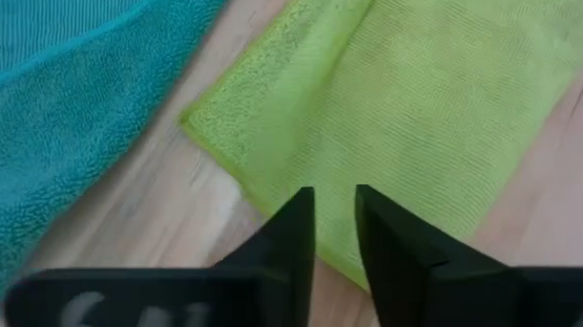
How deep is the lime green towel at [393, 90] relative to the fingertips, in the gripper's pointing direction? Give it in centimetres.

8.1 cm.

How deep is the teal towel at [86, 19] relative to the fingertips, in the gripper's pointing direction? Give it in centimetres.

9.9 cm.

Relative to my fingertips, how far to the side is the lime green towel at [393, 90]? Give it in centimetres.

Right: 3.8 cm.

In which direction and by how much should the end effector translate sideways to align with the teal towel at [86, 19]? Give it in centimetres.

Left: 12.8 cm.

